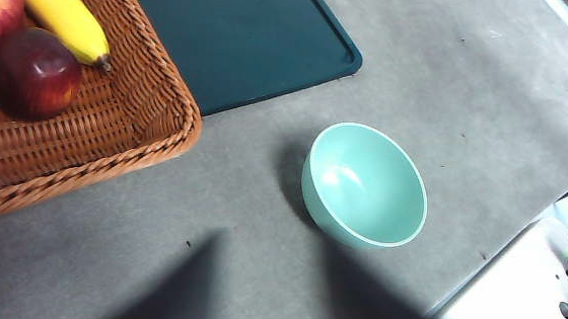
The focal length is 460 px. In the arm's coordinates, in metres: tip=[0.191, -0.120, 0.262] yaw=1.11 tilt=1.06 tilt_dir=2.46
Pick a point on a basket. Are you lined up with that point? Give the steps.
Basket: pixel (91, 118)
Where the gripper would land if it went straight down: below the picture
Error right in the picture ≈ -0.075 m
Error up in the picture ≈ 0.188 m
Picture right, in the arm's axes = (cos(yaw), sin(yaw)) = (cos(1.11), sin(1.11)) = (0.445, 0.896)
Picture up, in the arm's axes = (-sin(yaw), cos(yaw)) = (-0.896, 0.445)
Move = error right · picture right + error up · picture up = -0.075 · (0.445, 0.896) + 0.188 · (-0.896, 0.445) = (-0.202, 0.016) m
Target = tip + move = (0.191, -0.120) + (-0.202, 0.016) = (-0.011, -0.104) m
Distance to move = √((-0.202)² + 0.016²) = 0.203 m
Lined up (within 0.02 m)? 0.203 ≥ 0.02, so no
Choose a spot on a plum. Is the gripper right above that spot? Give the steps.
Plum: pixel (34, 72)
Where the gripper would land if it went straight down: below the picture
Error right in the picture ≈ -0.112 m
Error up in the picture ≈ 0.174 m
Picture right, in the arm's axes = (cos(yaw), sin(yaw)) = (cos(1.11), sin(1.11)) = (0.445, 0.896)
Picture up, in the arm's axes = (-sin(yaw), cos(yaw)) = (-0.896, 0.445)
Move = error right · picture right + error up · picture up = -0.112 · (0.445, 0.896) + 0.174 · (-0.896, 0.445) = (-0.206, -0.023) m
Target = tip + move = (0.191, -0.120) + (-0.206, -0.023) = (-0.015, -0.143) m
Distance to move = √((-0.206)² + (-0.023)²) = 0.207 m
Lined up (within 0.02 m)? 0.207 ≥ 0.02, so no
